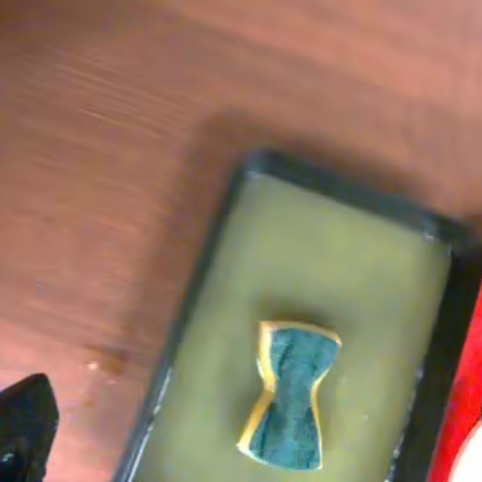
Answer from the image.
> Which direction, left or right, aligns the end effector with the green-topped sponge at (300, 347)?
right
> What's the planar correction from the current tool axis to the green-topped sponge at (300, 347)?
1.9 cm to the right, 12.0 cm down
